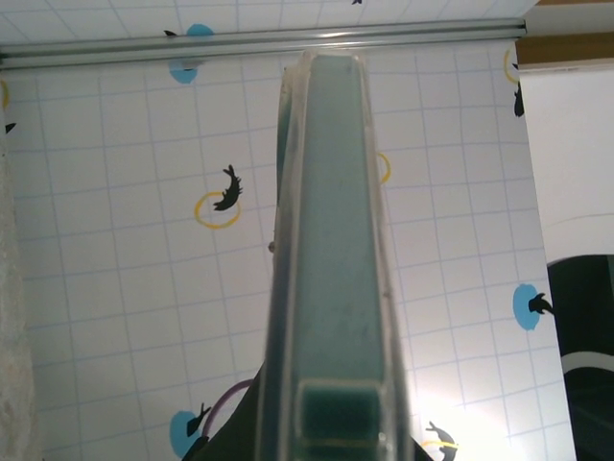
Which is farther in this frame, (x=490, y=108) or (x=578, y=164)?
(x=578, y=164)

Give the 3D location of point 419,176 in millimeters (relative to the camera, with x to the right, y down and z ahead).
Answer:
(223, -110, 736)

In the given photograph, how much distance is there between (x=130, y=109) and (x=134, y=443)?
574 mm

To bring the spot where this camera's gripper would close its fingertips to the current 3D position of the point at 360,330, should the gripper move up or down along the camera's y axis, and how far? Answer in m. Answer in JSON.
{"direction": "up", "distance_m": 0.020}

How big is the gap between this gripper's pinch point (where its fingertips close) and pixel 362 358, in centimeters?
5.0

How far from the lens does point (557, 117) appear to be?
111.4cm

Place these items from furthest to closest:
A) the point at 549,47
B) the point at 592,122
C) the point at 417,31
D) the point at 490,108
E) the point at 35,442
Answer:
the point at 592,122 > the point at 549,47 > the point at 490,108 > the point at 417,31 > the point at 35,442

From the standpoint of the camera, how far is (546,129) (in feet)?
3.643

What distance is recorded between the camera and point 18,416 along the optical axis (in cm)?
50.3

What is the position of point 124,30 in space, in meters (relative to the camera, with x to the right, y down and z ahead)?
(-0.297, -0.329, 0.607)

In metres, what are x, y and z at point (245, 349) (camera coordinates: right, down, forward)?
(-0.109, 0.208, 0.671)

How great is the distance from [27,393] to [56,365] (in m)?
0.095

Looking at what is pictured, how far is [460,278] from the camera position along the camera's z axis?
0.742 meters

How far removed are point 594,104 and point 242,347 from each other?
48.83 inches

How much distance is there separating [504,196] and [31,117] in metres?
0.889

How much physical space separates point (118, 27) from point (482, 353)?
87.9 cm

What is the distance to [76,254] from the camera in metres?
0.631

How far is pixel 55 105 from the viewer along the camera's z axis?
2.084 feet

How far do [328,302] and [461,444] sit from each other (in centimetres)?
84.6

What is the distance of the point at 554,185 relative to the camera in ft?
3.690

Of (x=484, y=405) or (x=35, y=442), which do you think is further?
(x=484, y=405)

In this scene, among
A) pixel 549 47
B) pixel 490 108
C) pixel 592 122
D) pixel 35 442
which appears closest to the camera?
pixel 35 442

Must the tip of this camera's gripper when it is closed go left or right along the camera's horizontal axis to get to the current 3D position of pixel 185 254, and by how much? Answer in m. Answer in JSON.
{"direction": "left", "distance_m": 0.213}

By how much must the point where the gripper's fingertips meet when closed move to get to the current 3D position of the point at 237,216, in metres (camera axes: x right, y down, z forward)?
(-0.125, -0.061, 0.582)

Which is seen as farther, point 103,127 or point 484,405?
point 484,405

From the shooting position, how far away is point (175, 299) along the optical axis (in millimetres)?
655

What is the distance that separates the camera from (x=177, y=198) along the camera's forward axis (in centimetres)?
66.2
